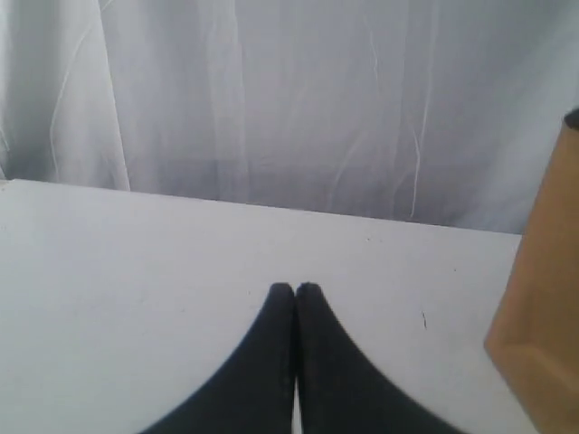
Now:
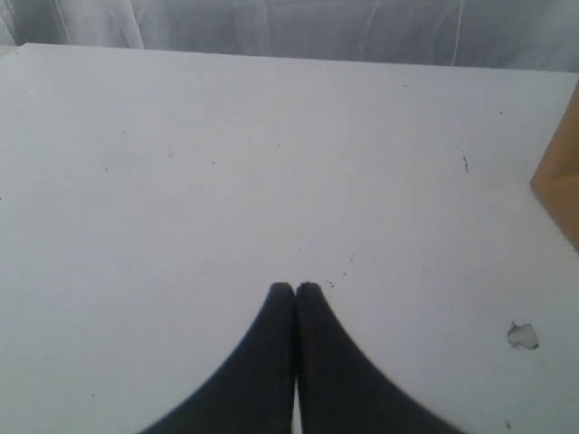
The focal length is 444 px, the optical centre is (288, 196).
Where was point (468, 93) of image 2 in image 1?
[425, 250]
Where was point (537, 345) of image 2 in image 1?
out of view
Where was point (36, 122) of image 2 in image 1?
[15, 262]
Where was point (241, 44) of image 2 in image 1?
[220, 190]
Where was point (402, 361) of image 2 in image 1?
out of view
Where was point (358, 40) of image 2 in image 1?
[327, 193]
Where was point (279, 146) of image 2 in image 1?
[251, 296]
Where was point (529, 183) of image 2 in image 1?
[483, 342]
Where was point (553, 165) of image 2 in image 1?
[501, 331]
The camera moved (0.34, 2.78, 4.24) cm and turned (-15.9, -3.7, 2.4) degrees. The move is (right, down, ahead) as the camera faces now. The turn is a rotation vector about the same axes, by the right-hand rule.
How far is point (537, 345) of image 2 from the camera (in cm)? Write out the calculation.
Match in image 1: out of view, so can't triangulate
Depth ≈ 32.7 cm
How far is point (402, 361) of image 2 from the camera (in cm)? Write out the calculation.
Match in image 1: out of view, so can't triangulate
Depth ≈ 31.8 cm
